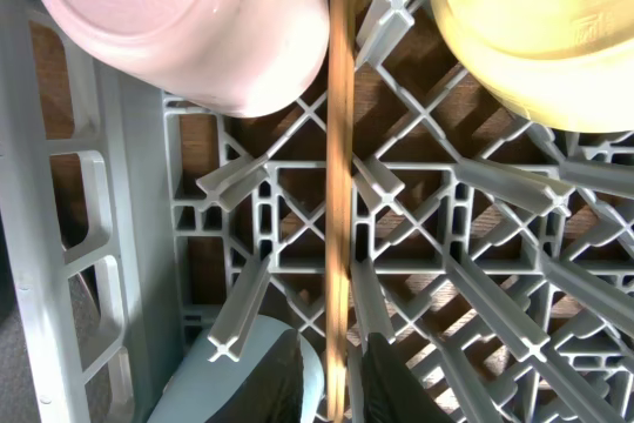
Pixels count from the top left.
Prompt: Relative to my fingertips, how far to the side is the yellow bowl at (x=593, y=65) in centimeters? A rough figure will do.
Response: Right: 7 centimetres.

Prompt: vertical distance from gripper axis to the yellow bowl at (x=593, y=65) (tool frame) in centimeters? A rough figure will do.
Response: Up: 6 centimetres.

Prompt: Suppose you drive the end effector forward by 6.1 centimetres. Would you still come up short of the yellow bowl at (x=593, y=65)? Return a boolean.
Response: False

